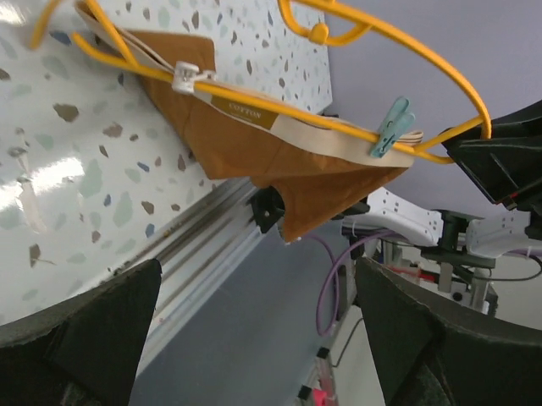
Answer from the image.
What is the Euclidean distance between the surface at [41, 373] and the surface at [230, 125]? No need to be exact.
Best guess: 28cm.
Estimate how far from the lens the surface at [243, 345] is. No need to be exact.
Maybe 53cm.
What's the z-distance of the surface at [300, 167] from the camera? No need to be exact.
32cm from the camera.
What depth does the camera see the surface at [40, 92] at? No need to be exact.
26cm or so.
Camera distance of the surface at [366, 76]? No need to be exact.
The surface at [366, 76] sits about 72cm away.
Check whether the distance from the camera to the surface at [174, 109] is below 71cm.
Yes
